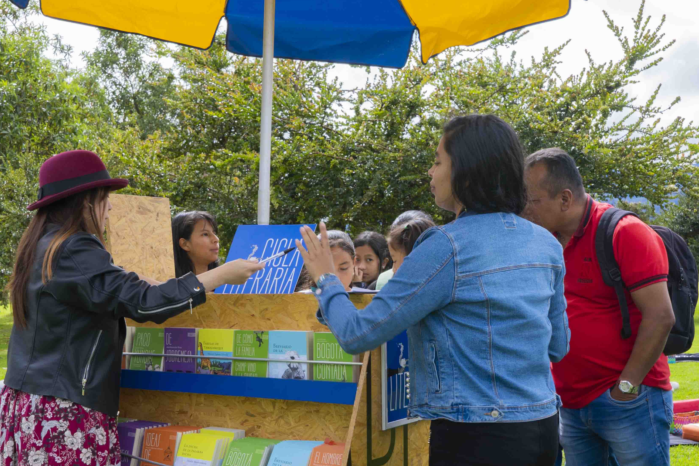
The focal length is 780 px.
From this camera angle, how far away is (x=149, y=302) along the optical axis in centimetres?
244

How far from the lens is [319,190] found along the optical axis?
12136mm

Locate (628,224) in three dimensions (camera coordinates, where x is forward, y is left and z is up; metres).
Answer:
(3.21, -1.11, 0.03)

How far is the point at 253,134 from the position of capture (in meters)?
13.6

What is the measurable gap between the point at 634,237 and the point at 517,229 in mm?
1110

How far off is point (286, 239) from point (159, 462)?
37.7 inches

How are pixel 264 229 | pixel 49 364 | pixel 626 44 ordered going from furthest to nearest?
pixel 626 44 → pixel 264 229 → pixel 49 364

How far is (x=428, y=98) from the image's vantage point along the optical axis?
12527 millimetres

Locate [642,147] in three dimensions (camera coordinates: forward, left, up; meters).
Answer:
(12.32, -4.44, 1.26)

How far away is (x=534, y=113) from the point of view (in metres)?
11.9

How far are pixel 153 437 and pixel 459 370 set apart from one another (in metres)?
1.30

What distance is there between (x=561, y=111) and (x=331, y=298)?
36.5ft

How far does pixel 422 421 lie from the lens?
2.87 m

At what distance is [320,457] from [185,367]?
2.30 feet

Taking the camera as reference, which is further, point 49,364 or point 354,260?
point 354,260

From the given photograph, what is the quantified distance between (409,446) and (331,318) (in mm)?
784

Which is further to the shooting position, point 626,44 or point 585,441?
point 626,44

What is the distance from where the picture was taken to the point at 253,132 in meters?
13.7

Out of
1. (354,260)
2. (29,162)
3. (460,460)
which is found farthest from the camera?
(29,162)

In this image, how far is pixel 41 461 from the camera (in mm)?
2481

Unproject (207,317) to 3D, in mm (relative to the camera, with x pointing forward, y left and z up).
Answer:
(2935, 546, -323)

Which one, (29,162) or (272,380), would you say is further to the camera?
(29,162)

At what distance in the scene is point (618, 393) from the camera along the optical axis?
3.16 m
